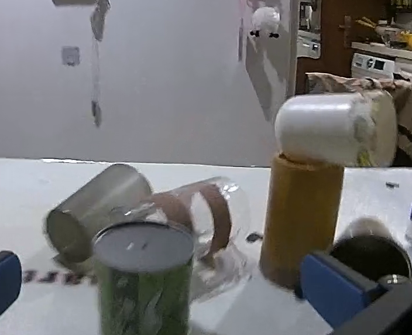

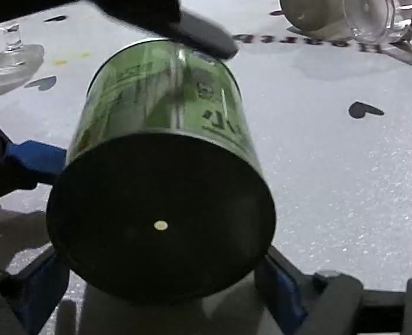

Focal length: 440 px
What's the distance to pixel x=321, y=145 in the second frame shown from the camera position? Its depth is about 23.5 centimetres.
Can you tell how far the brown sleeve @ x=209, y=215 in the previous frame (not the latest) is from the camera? Estimated at 39.5 centimetres.
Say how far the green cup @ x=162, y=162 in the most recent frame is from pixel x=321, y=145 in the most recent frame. About 15.5 centimetres apart.
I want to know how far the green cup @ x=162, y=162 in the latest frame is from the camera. That's 9.9 centimetres.
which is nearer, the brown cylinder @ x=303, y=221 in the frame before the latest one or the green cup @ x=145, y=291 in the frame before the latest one Closer: the green cup
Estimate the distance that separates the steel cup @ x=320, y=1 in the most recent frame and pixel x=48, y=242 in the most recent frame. Around 32.0 centimetres.
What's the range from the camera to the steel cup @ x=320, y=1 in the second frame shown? Roughly 37.4 centimetres from the viewpoint.
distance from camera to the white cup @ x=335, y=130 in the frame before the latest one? Roughly 32.9 centimetres from the viewpoint.
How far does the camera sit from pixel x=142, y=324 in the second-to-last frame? Its depth is about 27.7 centimetres.
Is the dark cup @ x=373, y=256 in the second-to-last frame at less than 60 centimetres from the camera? Yes
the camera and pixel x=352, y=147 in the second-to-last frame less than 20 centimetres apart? No
